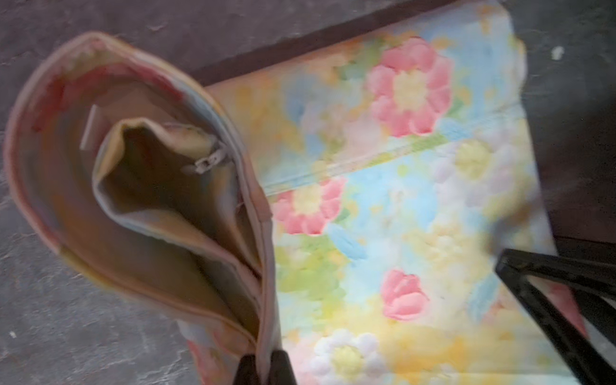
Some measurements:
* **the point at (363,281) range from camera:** 8.4 in
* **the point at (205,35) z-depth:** 8.2 in
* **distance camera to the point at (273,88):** 7.7 in
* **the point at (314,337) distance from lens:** 8.5 in
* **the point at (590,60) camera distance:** 8.5 in
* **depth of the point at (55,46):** 8.0 in
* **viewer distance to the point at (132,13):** 8.0 in
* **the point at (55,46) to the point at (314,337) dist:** 10.3 in
